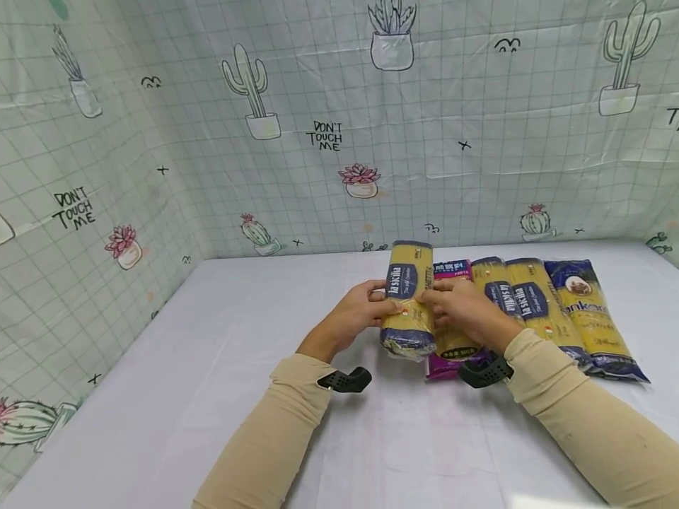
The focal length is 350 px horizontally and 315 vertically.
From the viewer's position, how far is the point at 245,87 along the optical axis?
0.60 m

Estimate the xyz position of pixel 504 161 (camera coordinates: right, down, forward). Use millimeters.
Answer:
(302, -190, 616)

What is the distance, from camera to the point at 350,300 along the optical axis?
1.594 ft

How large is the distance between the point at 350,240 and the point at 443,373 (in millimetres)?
410

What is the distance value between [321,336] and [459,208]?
1.439 ft

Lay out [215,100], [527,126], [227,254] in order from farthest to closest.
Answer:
1. [227,254]
2. [215,100]
3. [527,126]

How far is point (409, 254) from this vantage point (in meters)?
0.61

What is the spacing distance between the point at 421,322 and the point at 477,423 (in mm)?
152

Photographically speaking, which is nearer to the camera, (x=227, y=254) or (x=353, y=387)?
(x=353, y=387)

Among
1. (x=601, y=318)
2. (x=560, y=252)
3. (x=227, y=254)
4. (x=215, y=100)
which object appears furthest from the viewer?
(x=227, y=254)

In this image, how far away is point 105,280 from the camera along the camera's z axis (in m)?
0.55

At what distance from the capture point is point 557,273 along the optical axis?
2.007ft

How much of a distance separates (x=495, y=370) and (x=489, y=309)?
3.19 inches

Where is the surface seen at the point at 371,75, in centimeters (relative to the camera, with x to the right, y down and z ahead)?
(5.4, -33.1, 57.1)

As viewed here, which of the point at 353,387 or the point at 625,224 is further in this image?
the point at 625,224

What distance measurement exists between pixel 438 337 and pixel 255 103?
0.54m

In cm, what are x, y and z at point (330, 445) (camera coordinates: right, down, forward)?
(-1.1, 26.1, 42.5)

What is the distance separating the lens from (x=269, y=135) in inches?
25.77

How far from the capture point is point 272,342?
0.60 m

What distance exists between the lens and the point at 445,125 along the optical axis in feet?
2.00

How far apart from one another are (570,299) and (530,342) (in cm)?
22.8

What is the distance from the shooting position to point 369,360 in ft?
1.75

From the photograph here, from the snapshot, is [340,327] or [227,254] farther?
[227,254]
